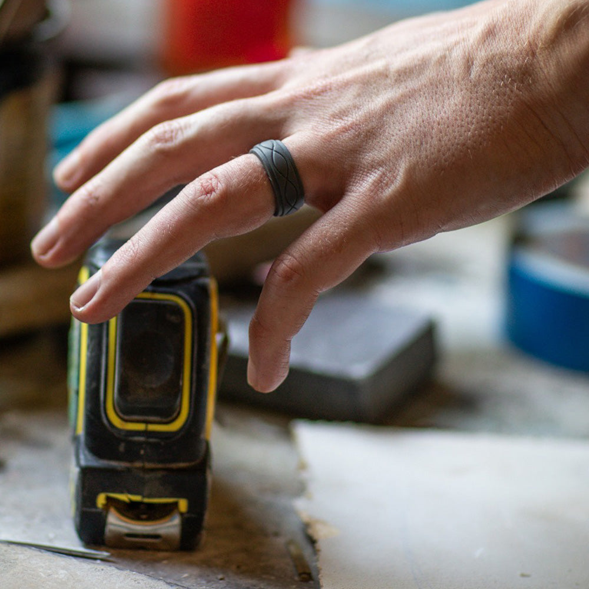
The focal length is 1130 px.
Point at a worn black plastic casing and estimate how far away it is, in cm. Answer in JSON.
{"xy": [145, 437], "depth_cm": 32.6}
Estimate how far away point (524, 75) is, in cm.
31.3
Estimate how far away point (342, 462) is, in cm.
40.5
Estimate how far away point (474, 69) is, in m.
0.320
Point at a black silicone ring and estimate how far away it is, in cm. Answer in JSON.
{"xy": [281, 175], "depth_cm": 31.9}
